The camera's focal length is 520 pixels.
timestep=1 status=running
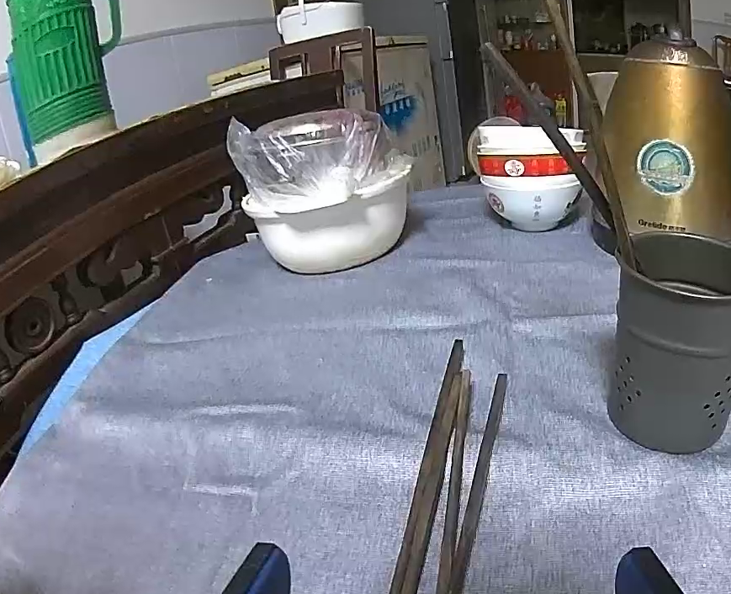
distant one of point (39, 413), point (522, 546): Point (39, 413).
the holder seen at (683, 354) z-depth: 205 mm.
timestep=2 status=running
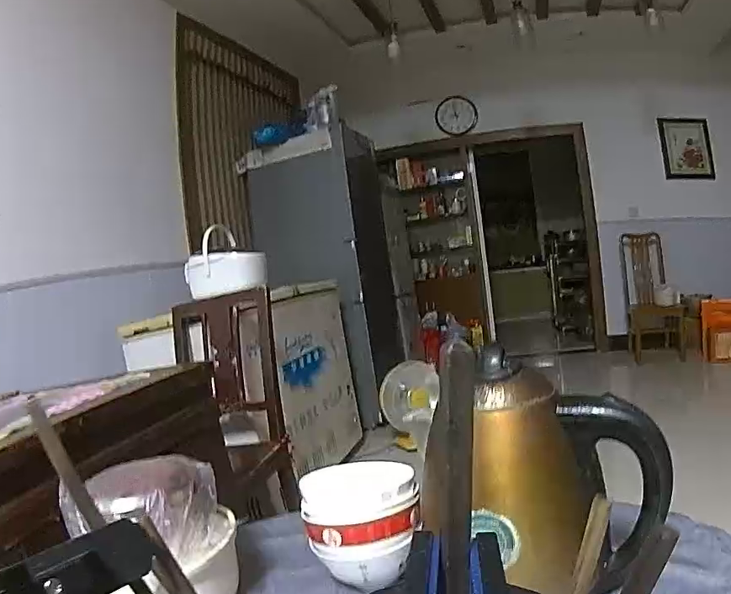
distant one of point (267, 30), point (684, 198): Point (684, 198).
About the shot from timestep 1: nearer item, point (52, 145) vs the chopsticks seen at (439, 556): The chopsticks seen at (439, 556).
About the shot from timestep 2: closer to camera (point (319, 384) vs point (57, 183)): Point (57, 183).
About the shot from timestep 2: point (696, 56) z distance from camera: 3640 mm.
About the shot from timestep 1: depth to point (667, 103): 370 mm.
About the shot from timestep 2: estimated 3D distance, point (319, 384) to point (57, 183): 1432 mm.
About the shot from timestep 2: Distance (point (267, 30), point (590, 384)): 3256 mm.
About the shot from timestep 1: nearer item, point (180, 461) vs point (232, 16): Point (180, 461).
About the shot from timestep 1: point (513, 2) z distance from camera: 3919 mm.
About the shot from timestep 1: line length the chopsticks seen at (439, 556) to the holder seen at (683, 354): 148 mm.
